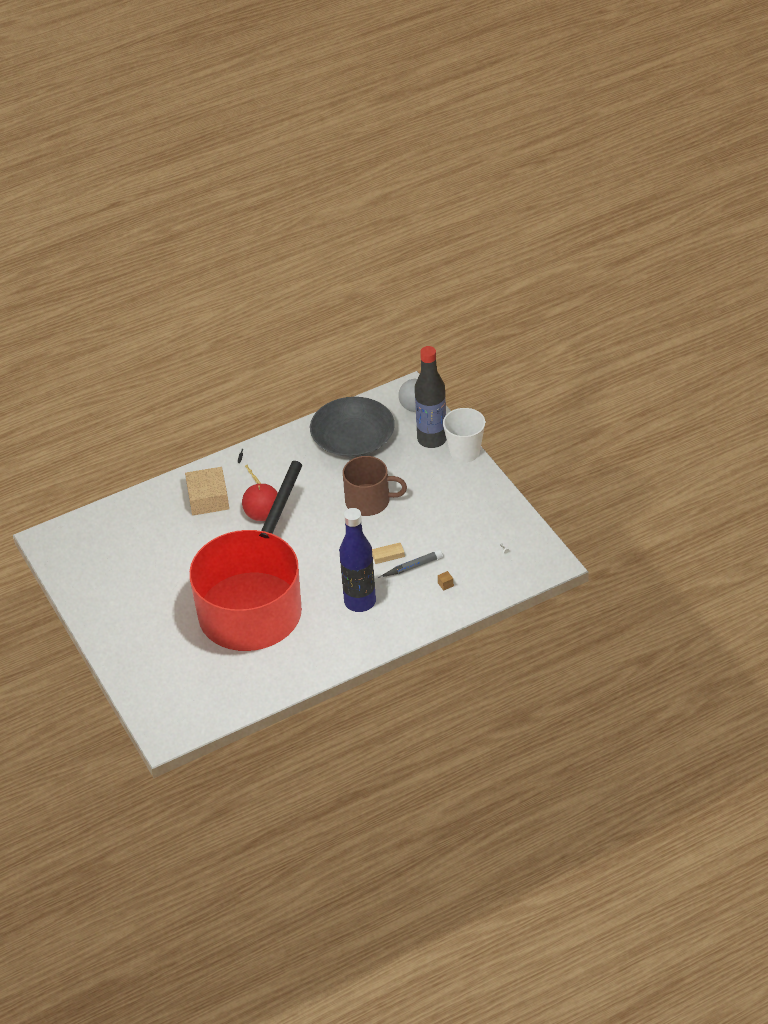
3D dist the marker at column 414, row 563 to the bowl at column 352, row 426 = 41 centimetres.
breadth of the bowl = 17 centimetres.
the mug at column 368, row 485 real width = 11 centimetres.
Euclidean distance the block at column 388, row 553 to the mug at column 368, row 485 = 20 centimetres.
the marker observed depth = 398 centimetres.
